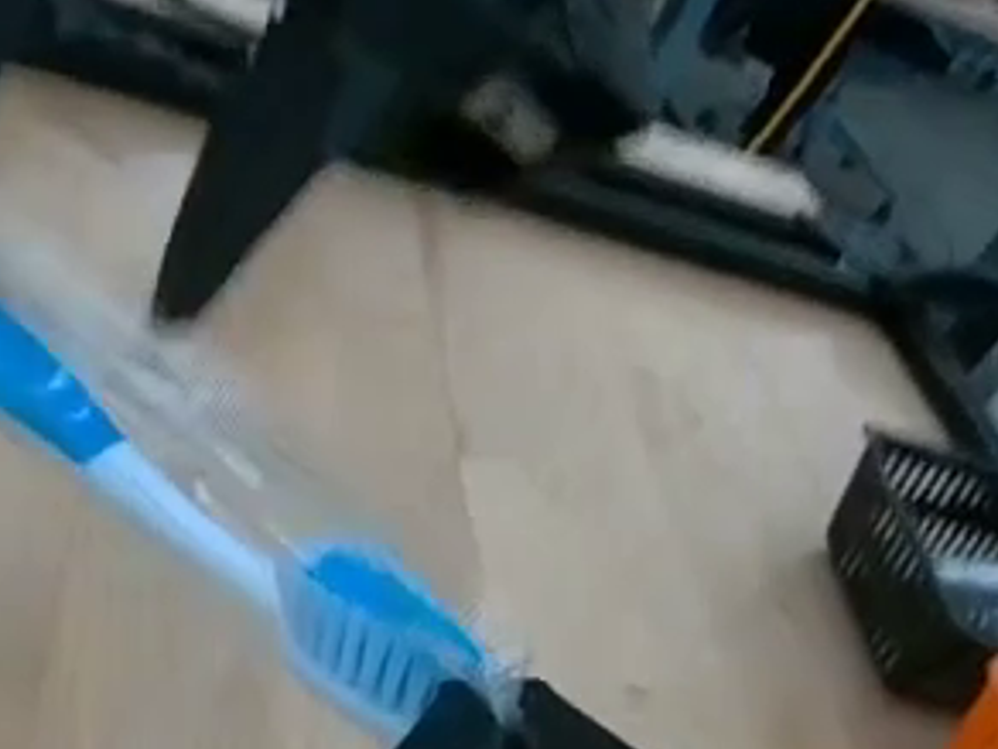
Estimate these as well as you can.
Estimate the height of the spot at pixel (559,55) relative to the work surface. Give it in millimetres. approx. 192 millimetres
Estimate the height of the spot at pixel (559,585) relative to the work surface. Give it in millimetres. approx. 0 millimetres
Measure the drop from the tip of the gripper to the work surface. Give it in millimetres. approx. 176 millimetres
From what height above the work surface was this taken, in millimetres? approx. 258 millimetres
